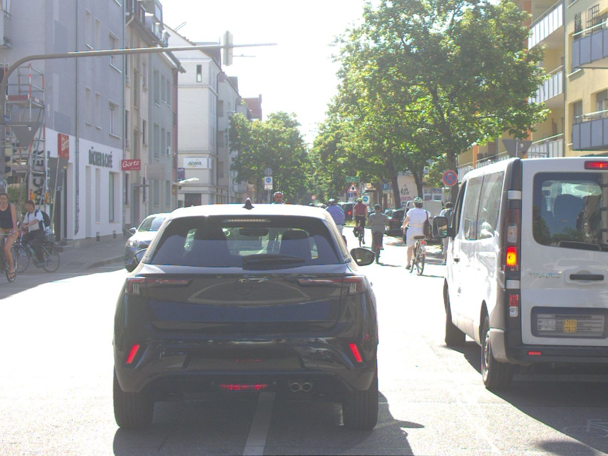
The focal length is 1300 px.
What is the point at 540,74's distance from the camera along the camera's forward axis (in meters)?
50.0

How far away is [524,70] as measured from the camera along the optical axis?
4684 centimetres

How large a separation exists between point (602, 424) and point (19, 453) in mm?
4221

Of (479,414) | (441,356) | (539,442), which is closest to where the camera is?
(539,442)

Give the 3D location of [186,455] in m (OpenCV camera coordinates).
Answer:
(-0.72, 1.39, 8.01)

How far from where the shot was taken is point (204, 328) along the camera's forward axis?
319 inches

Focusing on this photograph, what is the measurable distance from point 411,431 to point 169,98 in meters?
62.4

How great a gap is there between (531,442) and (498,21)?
42.3 m

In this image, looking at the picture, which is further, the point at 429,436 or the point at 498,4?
the point at 498,4

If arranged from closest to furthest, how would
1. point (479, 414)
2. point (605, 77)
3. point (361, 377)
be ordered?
point (361, 377) → point (479, 414) → point (605, 77)

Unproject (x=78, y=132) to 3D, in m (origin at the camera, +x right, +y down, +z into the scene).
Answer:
(-7.51, -3.17, 43.41)

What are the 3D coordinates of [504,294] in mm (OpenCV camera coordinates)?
(1630, 537, 10573)

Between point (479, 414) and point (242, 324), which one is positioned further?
point (479, 414)

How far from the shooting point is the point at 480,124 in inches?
1998

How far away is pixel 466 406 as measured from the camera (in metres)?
10.2

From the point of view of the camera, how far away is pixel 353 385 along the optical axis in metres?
8.19

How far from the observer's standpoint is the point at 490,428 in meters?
9.21

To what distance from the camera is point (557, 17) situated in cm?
6138

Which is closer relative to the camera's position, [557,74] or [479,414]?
[479,414]

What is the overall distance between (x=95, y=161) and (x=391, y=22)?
12.0 m

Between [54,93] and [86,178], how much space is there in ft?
17.4

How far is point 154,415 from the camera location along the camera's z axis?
8490 mm

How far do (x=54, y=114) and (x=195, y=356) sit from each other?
3313 centimetres
